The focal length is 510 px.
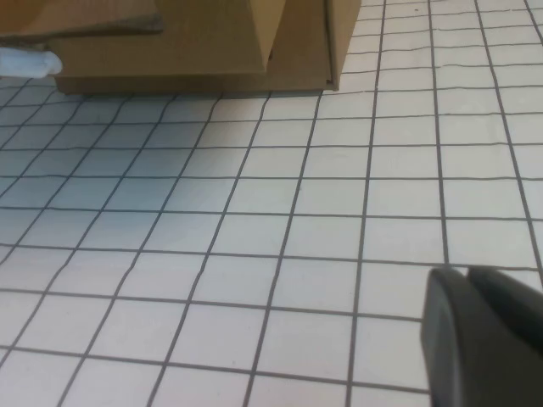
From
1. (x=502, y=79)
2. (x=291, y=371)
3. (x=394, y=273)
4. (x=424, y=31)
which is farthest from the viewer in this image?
(x=424, y=31)

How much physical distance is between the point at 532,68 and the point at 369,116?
0.484 feet

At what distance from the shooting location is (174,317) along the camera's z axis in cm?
29.1

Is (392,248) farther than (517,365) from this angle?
Yes

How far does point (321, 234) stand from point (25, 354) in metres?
0.18

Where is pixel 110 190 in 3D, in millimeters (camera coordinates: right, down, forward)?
(-119, -15, 396)

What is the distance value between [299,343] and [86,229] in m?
0.18

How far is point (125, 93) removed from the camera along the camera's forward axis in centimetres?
51.7

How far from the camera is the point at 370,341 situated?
260mm

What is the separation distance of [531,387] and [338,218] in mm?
277

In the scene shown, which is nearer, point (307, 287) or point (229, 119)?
point (307, 287)

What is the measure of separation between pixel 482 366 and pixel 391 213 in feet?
0.89

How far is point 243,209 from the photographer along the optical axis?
1.161 ft

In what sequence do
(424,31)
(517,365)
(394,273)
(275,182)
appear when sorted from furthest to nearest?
1. (424,31)
2. (275,182)
3. (394,273)
4. (517,365)

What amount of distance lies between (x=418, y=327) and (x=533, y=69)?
0.29 meters

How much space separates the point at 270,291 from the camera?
29.5 centimetres

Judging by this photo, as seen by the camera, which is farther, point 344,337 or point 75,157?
point 75,157

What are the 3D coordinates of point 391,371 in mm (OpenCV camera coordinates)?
(61, 78, 246)

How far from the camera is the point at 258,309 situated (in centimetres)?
28.7

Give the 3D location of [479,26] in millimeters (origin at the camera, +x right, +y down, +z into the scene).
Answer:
(211, -180, 507)

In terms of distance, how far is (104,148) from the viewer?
0.45 m

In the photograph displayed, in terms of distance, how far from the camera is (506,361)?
6.6 cm

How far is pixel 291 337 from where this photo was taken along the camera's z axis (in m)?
0.27
